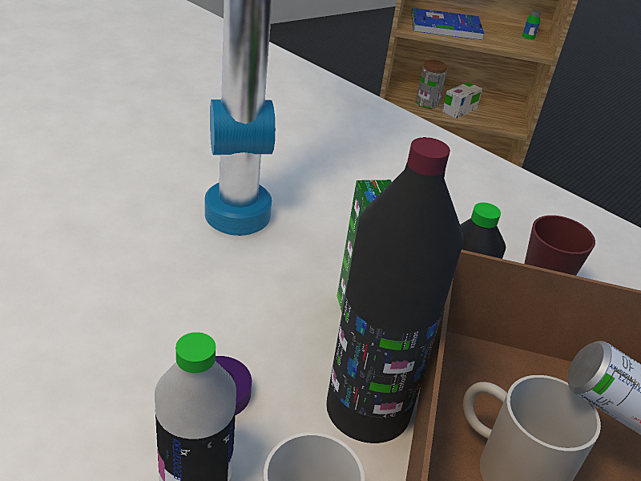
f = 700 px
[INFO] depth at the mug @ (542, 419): 68.2 cm
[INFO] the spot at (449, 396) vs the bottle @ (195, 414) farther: the spot at (449, 396)
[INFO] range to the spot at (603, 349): 60.8 cm
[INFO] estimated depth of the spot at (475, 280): 76.8 cm
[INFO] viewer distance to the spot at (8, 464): 63.1 cm
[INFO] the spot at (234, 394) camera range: 56.5 cm
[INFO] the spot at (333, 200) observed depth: 101.1 cm
